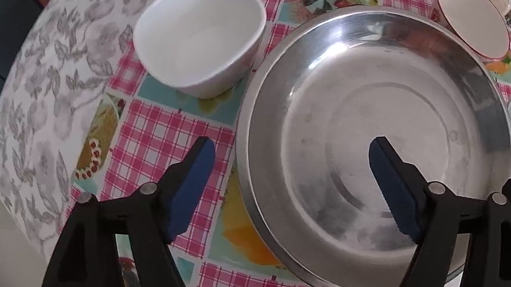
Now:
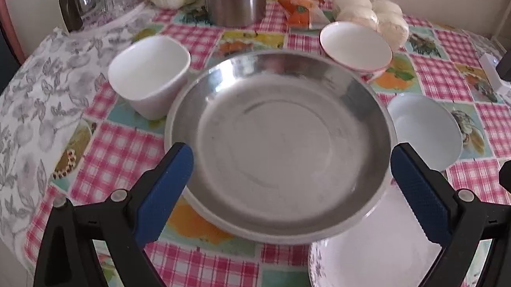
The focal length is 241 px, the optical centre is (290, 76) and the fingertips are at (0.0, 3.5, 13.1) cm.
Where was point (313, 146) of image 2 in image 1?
[429, 155]
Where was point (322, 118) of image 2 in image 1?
[440, 115]
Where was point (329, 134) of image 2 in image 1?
[446, 137]
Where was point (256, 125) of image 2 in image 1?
[361, 116]
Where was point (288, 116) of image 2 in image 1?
[403, 110]
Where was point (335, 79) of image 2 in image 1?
[454, 60]
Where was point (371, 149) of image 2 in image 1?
[487, 162]
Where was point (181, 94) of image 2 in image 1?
[265, 64]
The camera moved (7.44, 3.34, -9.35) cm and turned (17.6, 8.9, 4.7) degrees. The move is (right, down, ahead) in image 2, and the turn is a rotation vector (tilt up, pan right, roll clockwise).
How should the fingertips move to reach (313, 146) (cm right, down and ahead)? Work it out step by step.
In image 1: (429, 155)
Lens distortion: too large to triangulate
Estimated depth ≈ 25.5 cm
Right of the camera ≈ 2.5 cm
Down from the camera ≈ 7.7 cm
From the fingertips = (right, down, depth) − fingertips = (2.5, 7.7, 25.5) − (0.0, 3.5, 13.1) = (2.5, 4.2, 12.4) cm
Would the fingertips close on that exact spot? no
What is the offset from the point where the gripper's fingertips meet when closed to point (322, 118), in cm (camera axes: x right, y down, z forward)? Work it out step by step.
In image 1: (440, 115)
Lens distortion: too large to triangulate
Estimated depth ≈ 28.2 cm
Right of the camera = (x − centre x) × depth ÷ focal length = (322 − 290) × 28.2 ÷ 241 = 3.7 cm
Down from the camera = (y − centre y) × depth ÷ focal length = (118 − 76) × 28.2 ÷ 241 = 4.9 cm
From the fingertips = (right, down, depth) − fingertips = (3.7, 4.9, 28.2) − (0.0, 3.5, 13.1) = (3.7, 1.4, 15.1) cm
Would the fingertips close on that exact spot? no
